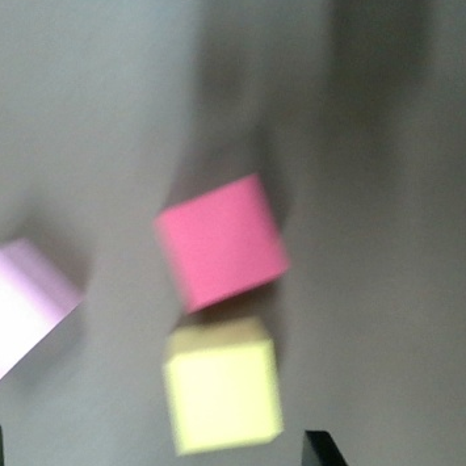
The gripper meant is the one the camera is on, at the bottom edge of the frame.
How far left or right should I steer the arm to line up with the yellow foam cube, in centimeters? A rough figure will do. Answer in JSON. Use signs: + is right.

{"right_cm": 3}

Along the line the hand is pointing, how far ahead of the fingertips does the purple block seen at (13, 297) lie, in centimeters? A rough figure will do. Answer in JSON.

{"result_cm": 14}

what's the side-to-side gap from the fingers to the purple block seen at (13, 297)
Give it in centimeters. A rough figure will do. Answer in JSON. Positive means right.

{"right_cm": -9}

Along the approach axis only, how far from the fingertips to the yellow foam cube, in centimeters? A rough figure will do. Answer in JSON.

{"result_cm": 14}

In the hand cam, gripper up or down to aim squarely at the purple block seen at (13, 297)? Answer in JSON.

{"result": "up"}

